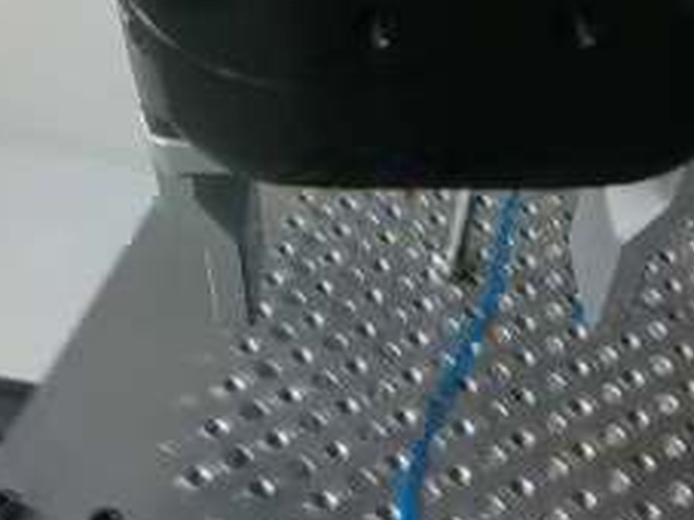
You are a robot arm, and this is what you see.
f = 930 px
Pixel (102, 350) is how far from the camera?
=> 0.328 meters
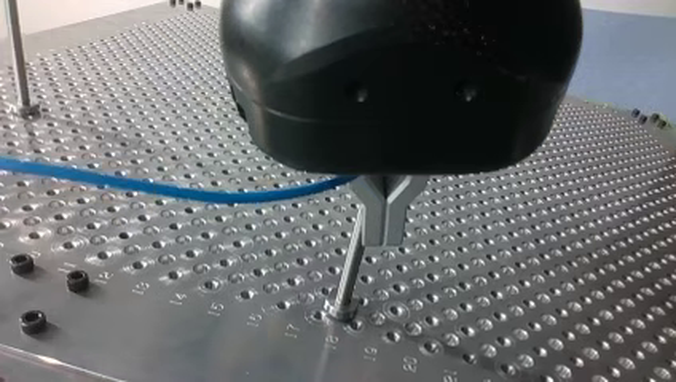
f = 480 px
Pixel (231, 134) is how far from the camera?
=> 0.422 meters
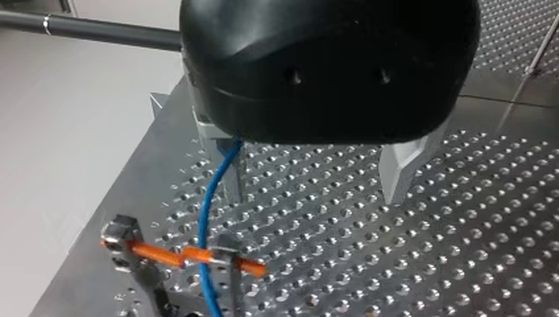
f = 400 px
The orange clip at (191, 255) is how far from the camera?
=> 0.094 meters
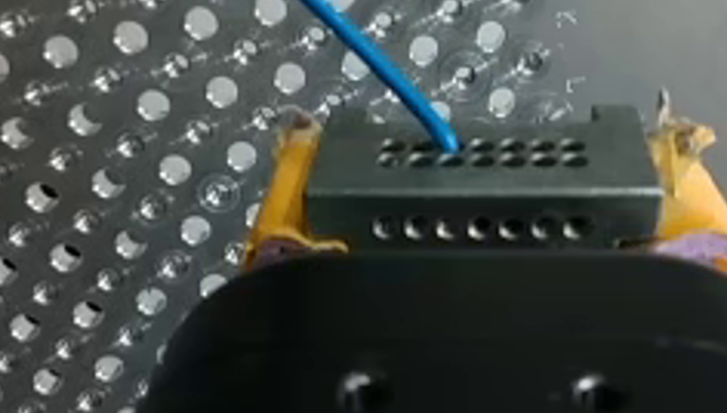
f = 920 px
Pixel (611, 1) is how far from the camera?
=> 0.264 meters
